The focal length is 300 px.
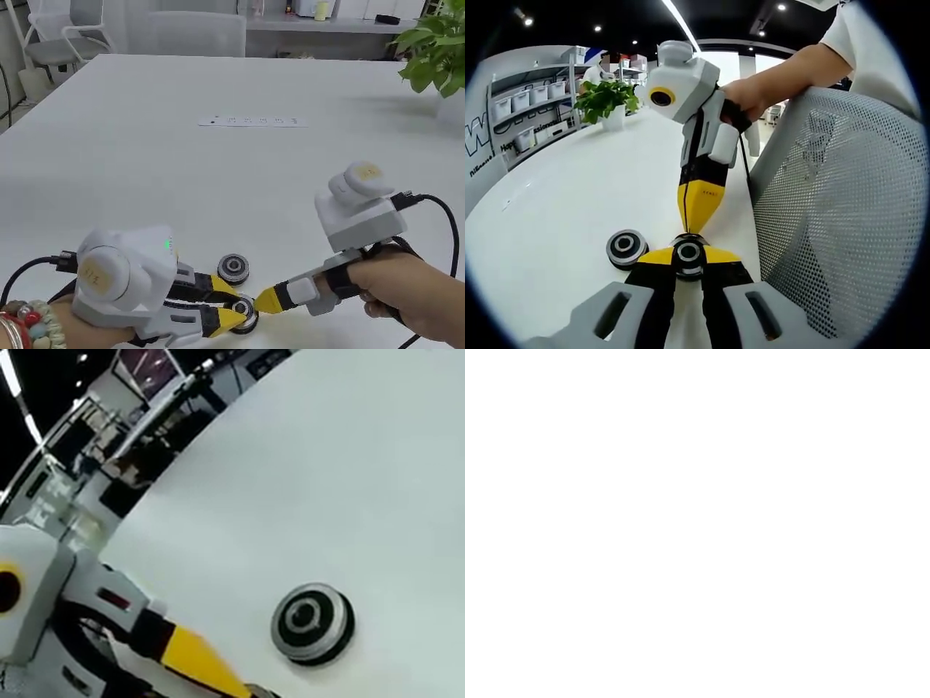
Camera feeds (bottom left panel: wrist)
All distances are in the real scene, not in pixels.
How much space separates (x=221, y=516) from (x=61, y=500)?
5.256 meters

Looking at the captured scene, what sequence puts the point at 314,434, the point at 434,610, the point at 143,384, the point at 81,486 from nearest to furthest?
the point at 434,610 < the point at 314,434 < the point at 143,384 < the point at 81,486

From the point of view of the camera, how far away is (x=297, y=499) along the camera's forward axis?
23.8cm

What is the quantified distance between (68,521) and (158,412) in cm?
479.6

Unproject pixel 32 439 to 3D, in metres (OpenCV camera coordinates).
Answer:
(-3.488, -1.703, 4.224)

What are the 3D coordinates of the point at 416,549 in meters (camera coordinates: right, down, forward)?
(0.100, 0.010, 0.139)

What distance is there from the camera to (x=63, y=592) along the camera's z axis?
15.7 cm

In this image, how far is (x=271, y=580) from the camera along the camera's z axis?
0.195 meters

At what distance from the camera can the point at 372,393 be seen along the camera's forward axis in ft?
0.969

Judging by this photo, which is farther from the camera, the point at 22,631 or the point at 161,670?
the point at 161,670

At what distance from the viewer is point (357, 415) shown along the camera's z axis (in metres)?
0.278

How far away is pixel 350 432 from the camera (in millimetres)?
261

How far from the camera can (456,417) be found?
0.185 m

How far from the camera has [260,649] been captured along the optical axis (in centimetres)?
16.1

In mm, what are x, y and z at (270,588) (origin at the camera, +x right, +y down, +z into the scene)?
(25, 43, 190)

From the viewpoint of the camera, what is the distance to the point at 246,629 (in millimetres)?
180

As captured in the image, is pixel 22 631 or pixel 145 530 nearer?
pixel 22 631

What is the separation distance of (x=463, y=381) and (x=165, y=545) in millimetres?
385

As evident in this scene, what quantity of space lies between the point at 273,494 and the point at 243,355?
1953mm

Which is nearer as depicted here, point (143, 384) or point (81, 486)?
point (143, 384)

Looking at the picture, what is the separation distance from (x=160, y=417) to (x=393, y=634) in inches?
25.78

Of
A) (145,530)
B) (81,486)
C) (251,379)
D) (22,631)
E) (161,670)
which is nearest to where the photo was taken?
(22,631)

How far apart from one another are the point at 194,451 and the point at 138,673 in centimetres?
43.3
